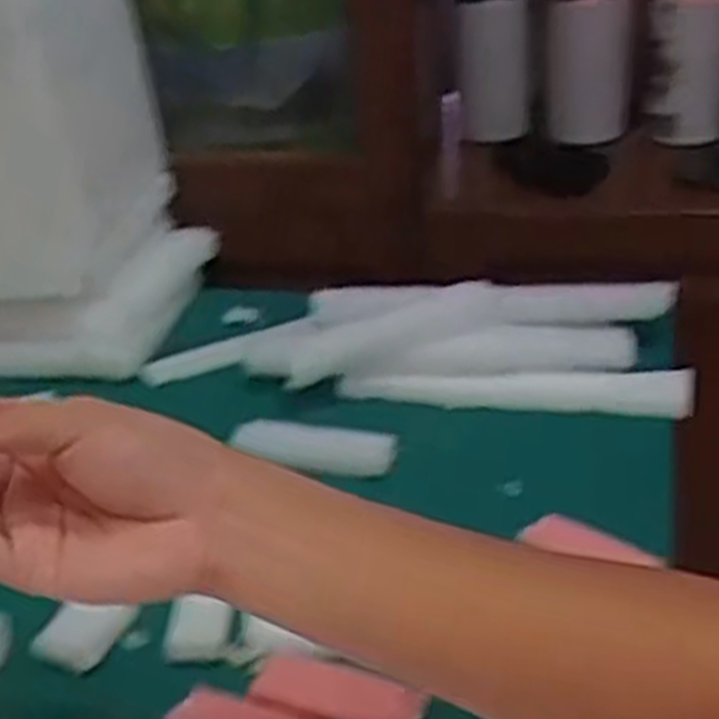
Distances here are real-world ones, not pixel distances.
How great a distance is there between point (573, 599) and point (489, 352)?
0.389m

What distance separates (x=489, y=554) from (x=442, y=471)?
13.44 inches

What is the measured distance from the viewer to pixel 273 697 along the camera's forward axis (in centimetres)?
52.2

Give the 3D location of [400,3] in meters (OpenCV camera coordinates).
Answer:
(0.037, -0.318, 0.995)

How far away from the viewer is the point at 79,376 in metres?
0.844

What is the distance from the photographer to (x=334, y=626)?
39.4 cm

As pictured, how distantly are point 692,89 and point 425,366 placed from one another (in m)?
0.410

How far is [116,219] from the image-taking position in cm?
90.7

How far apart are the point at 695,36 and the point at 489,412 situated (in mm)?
418

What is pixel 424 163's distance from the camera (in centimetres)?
93.1

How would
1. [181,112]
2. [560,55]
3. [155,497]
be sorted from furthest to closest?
[560,55], [181,112], [155,497]

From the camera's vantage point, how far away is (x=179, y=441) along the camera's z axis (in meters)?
0.393

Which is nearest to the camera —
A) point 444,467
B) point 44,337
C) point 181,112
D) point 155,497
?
point 155,497

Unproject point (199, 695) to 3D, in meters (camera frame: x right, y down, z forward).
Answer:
(-0.076, 0.159, 0.517)

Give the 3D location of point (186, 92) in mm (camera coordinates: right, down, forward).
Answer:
(-151, -233, 964)

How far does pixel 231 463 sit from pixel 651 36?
707mm

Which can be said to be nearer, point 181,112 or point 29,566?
point 29,566

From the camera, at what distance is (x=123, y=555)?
1.276 feet

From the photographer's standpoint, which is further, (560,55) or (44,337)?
(560,55)

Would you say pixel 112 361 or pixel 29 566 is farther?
pixel 112 361

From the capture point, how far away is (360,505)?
0.413 m

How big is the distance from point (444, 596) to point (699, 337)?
0.592 metres

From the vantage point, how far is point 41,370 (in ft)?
2.777
